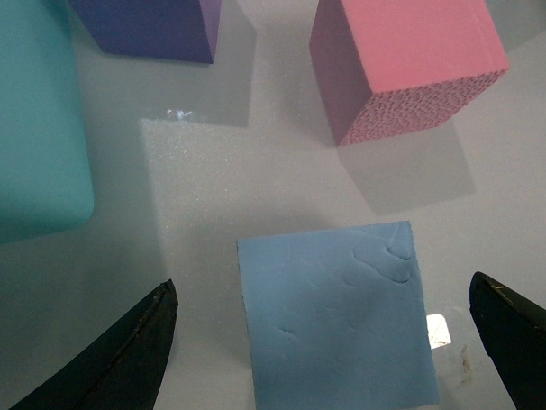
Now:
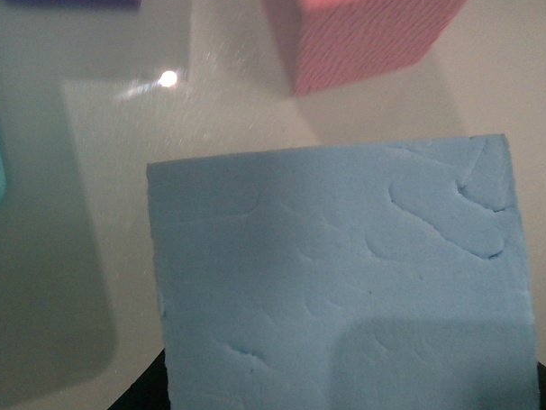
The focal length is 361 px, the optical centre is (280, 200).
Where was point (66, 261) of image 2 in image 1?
[139, 273]
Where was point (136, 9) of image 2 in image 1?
[208, 65]
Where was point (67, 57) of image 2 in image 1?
[147, 99]
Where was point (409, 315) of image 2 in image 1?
moved
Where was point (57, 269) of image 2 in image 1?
[131, 279]
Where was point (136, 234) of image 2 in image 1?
[199, 253]
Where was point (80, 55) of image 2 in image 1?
[159, 98]
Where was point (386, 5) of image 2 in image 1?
[427, 94]
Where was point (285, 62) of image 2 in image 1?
[333, 119]
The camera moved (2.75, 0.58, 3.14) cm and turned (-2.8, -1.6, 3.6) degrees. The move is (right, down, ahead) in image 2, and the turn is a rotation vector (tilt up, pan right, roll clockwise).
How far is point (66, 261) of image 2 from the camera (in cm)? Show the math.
Same point in image 1: (139, 273)
Lens distortion: small
Without the rotation = (139, 273) rotated by (2.8, 1.6, -3.6) degrees = (156, 262)
Disparity in x = 156 − 66 = 90 px
Pixels from centre = 156 − 280 = -124 px
Depth = (focal length × move right − pixels from centre × move ahead) / disparity = (361 × 2.75 − (-124) × 3.14) / 90 = (992.75 − (-389.36)) / 90 = 1382.11 / 90 = 15.4 cm
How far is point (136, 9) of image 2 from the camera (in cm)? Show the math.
Same point in image 1: (208, 65)
Lens distortion: small
Without the rotation = (208, 65) rotated by (2.8, 1.6, -3.6) degrees = (208, 50)
Disparity in x = 208 − 136 = 72 px
Pixels from centre = 208 − 280 = -72 px
Depth = (focal length × move right − pixels from centre × move ahead) / disparity = (361 × 2.75 − (-72) × 3.14) / 72 = (992.75 − (-226.08)) / 72 = 1218.83 / 72 = 16.9 cm
